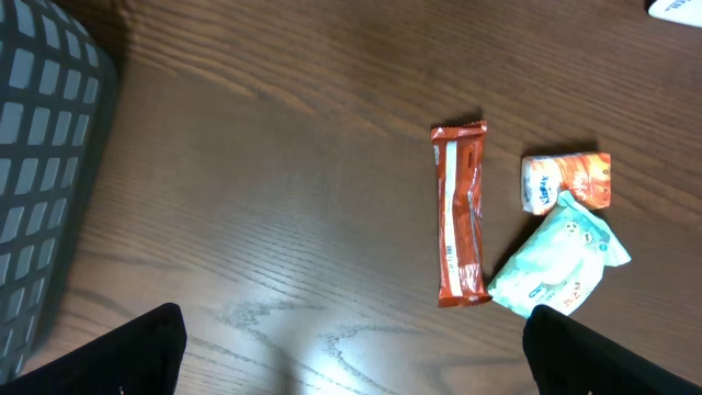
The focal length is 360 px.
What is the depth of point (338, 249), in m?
0.359
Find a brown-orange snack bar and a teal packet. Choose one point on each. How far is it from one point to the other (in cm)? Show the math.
Brown-orange snack bar: at (459, 142), depth ≈ 33.6 cm
Teal packet: at (550, 275), depth ≈ 32.7 cm
Gap in the image plane ≈ 14.9 cm
Depth gap = 33.6 - 32.7 = 0.9 cm
Total distance = √(gap in the image plane² + depth gap²) = √(14.9² + 0.9²) = 14.9 cm
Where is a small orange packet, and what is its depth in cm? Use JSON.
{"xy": [576, 173], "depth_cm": 32.6}
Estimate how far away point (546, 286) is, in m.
0.330
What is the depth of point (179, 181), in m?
0.350
